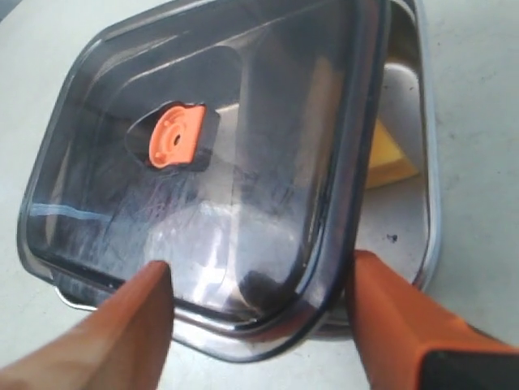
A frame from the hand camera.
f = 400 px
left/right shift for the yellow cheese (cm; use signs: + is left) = -6.0
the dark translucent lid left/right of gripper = left
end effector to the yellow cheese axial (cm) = 7.3
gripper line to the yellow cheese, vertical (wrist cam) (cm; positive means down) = -1.4
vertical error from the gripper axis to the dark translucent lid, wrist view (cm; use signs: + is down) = -2.7
